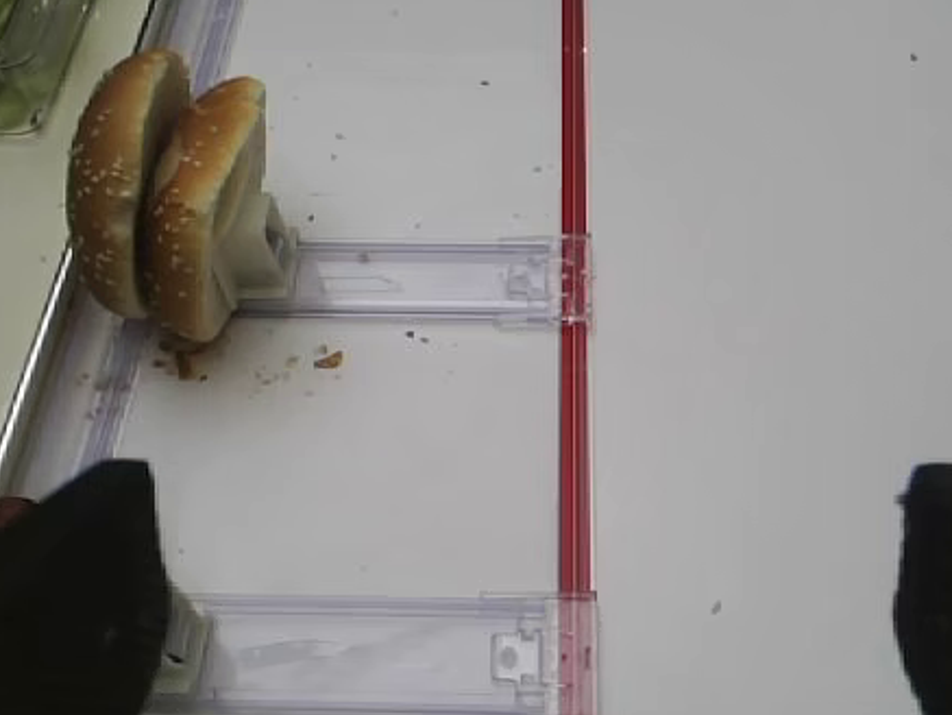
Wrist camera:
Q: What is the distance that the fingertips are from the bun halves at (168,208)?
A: 24.1 centimeters
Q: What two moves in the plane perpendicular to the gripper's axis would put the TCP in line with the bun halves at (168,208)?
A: left: 11.0 centimeters / down: 3.4 centimeters
